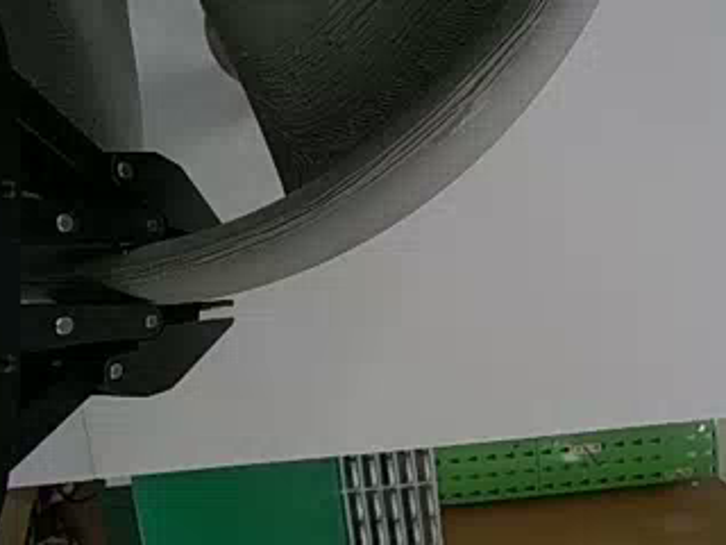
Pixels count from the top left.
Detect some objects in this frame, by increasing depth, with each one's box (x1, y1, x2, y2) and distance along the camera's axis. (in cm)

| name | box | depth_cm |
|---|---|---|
| metal grate | [340, 450, 442, 545] | 115.7 |
| green perforated metal rail | [436, 422, 717, 504] | 132.6 |

